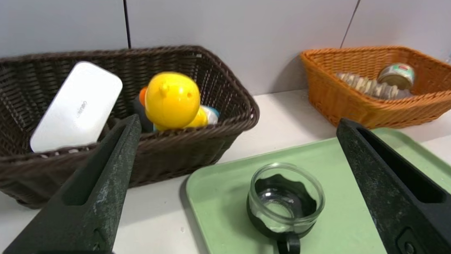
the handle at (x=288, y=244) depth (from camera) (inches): 9.7
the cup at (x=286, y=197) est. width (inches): 2.7
